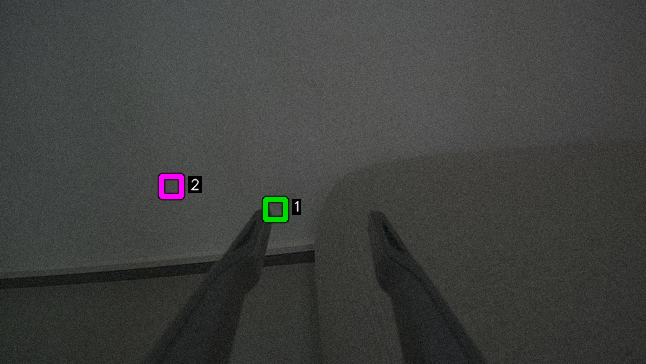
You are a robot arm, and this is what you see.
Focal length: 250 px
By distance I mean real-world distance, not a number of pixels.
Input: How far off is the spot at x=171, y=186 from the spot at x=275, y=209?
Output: Somewhere around 0.215 m.
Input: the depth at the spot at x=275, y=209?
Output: Maybe 0.557 m.
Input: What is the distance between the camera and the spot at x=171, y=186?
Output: I'd estimate 0.499 m.
